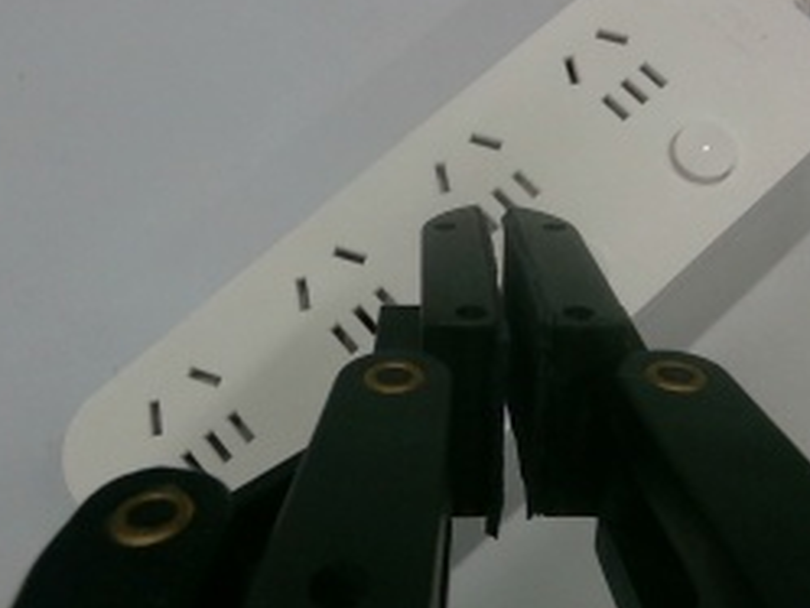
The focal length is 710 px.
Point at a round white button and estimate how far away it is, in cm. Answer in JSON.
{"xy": [704, 147], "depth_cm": 16.3}
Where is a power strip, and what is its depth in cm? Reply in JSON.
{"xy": [652, 112], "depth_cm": 16.8}
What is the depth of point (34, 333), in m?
0.192
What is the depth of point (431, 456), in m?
0.065
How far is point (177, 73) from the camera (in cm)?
21.4
